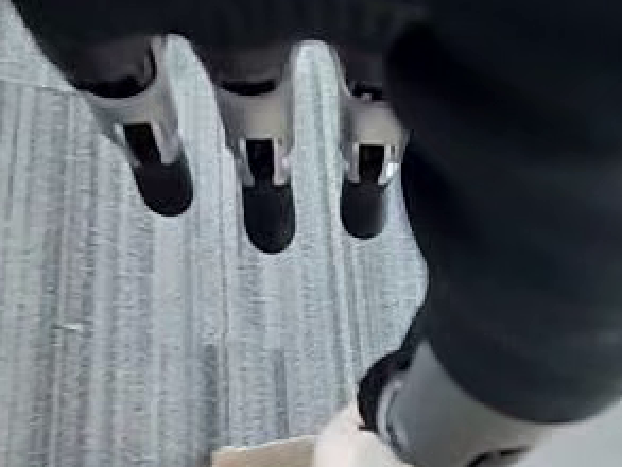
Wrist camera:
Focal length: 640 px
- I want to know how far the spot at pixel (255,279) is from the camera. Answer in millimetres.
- Roughly 657 millimetres.
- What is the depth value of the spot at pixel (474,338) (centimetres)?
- Roughly 8.1 centimetres.
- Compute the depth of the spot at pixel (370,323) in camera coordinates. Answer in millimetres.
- Roughly 677 millimetres.
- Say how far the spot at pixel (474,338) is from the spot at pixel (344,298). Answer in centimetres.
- Roughly 60.2 centimetres.
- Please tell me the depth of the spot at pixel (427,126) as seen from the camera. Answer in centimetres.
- Roughly 6.8 centimetres.
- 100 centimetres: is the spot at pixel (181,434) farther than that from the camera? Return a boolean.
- False
